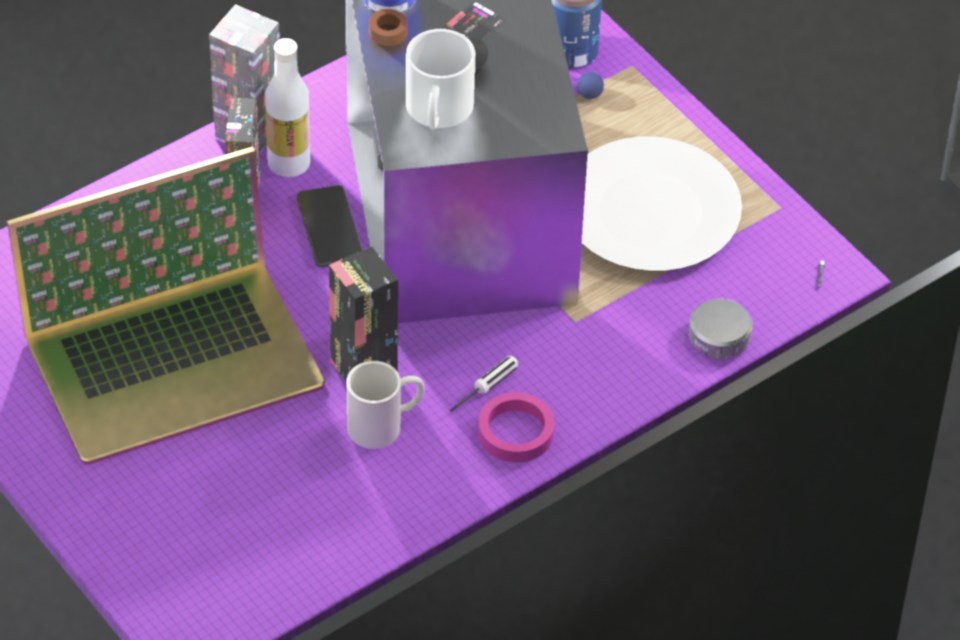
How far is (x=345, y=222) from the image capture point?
4831 millimetres

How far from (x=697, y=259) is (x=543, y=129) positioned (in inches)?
14.46

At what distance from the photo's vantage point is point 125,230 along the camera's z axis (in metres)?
4.62

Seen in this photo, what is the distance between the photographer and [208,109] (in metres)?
6.27

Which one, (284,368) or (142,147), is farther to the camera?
(142,147)

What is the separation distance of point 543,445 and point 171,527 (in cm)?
50.2

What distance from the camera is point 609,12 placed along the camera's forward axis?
21.185 ft

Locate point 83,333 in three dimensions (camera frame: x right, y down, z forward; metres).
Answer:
(-0.538, 0.018, 4.684)

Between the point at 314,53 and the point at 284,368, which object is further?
the point at 314,53

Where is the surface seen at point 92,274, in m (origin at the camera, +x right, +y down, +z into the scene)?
(-0.521, -0.061, 4.649)

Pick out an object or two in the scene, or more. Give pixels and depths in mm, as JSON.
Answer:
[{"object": "box", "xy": [362, 312], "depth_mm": 4520}, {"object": "phone", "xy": [328, 224], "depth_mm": 4828}]

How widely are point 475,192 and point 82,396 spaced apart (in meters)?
0.59

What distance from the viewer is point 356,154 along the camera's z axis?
491.6cm

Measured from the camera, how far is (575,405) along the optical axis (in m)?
4.64

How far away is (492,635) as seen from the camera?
4.46 m

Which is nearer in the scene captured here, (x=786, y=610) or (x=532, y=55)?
(x=532, y=55)

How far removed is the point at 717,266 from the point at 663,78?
36.8cm

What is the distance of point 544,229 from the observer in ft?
15.16
